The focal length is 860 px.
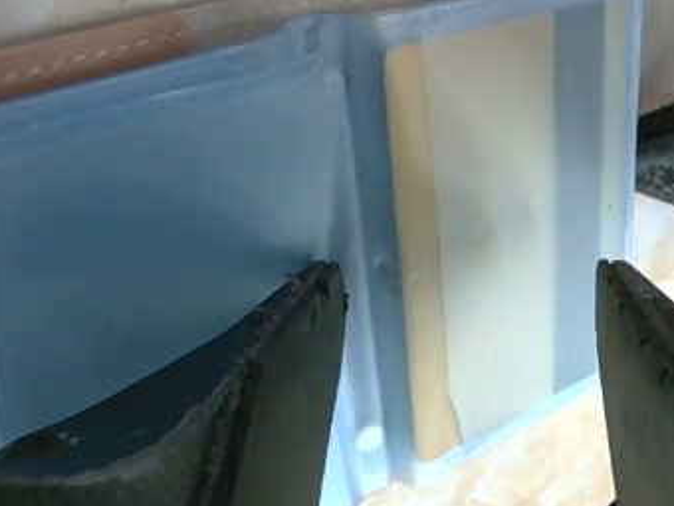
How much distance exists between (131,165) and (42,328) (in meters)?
0.026

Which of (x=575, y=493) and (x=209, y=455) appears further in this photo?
(x=575, y=493)

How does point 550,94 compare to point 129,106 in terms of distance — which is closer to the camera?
point 129,106

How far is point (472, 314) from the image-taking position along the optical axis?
0.177 m

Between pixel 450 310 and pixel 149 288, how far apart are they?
6.2 centimetres

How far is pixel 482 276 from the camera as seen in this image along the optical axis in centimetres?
17.5

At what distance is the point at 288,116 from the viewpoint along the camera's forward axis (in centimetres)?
14.1

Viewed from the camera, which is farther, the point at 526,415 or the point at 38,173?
the point at 526,415

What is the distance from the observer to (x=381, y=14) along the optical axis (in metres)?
0.142

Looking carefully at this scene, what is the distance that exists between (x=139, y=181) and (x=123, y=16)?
0.024 meters

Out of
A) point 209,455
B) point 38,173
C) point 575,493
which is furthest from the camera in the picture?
point 575,493

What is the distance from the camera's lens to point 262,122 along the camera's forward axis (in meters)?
0.139

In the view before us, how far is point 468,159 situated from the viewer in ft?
0.532

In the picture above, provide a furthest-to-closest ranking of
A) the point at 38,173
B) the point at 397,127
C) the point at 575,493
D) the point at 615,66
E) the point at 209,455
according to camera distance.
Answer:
the point at 575,493, the point at 615,66, the point at 397,127, the point at 38,173, the point at 209,455

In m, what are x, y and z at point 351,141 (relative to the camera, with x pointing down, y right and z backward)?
(-0.019, 0.003, -0.149)

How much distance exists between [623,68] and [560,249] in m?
0.042

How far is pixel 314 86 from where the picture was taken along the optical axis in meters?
0.142

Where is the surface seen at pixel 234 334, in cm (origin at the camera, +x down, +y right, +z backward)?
(1.0, -1.2, -11.4)

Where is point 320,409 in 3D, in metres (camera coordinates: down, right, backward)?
(0.024, -0.002, -0.135)

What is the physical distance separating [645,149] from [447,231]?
48 millimetres

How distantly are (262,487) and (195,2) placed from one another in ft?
0.230

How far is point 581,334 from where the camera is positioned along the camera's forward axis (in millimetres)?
201

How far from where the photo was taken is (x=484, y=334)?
18.1 centimetres
